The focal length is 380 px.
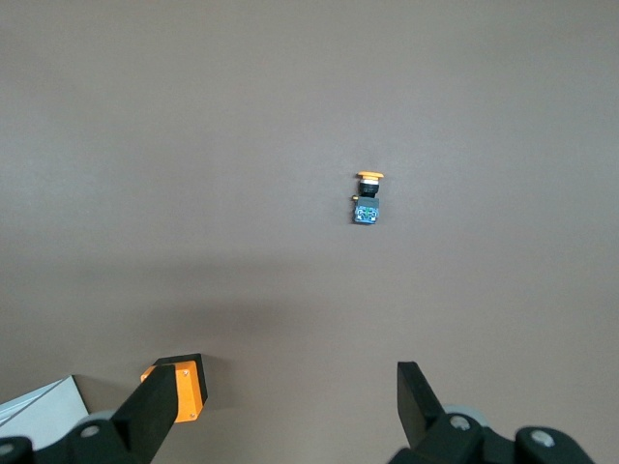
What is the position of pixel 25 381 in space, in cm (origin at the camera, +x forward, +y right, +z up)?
(59.8, -46.1, -23.9)

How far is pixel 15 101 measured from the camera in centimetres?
56.9

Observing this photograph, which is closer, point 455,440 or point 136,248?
point 455,440

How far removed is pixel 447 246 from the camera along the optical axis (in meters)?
0.588

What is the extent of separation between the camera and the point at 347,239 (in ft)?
1.924

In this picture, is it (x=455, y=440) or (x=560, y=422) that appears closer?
(x=455, y=440)

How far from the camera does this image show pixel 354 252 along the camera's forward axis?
588 mm

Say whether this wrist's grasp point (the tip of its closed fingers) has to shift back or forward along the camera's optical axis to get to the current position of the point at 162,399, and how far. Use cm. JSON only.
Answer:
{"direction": "back", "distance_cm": 2.9}

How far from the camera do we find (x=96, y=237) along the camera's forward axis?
0.585 meters

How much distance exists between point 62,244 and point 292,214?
0.366 m

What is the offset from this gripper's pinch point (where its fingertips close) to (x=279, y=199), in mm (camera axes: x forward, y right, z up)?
(418, -40, 112)

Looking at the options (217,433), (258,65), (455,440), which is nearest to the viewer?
(455,440)

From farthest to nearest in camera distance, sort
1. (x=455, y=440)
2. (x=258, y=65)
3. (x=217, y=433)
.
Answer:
(x=217, y=433) > (x=258, y=65) > (x=455, y=440)

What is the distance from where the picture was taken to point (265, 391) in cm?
60.3

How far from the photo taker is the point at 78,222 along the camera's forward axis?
0.583 m

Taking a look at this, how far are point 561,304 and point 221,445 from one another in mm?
596

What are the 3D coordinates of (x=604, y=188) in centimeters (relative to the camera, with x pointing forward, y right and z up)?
(58.3, 46.1, 7.2)

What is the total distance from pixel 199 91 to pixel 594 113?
0.610 meters

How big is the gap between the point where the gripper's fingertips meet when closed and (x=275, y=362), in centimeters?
46.2

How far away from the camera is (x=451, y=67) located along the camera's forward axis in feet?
1.866

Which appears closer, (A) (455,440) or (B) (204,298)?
(A) (455,440)

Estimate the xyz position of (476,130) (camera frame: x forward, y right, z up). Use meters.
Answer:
(0.576, 0.255, 0.159)

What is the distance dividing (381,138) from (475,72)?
0.176m

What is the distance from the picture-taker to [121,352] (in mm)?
596

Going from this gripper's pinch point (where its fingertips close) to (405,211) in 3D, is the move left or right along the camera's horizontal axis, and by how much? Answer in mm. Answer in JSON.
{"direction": "right", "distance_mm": 157}

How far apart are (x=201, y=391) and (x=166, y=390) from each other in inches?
19.32

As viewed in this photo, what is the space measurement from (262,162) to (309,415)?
1.352 feet
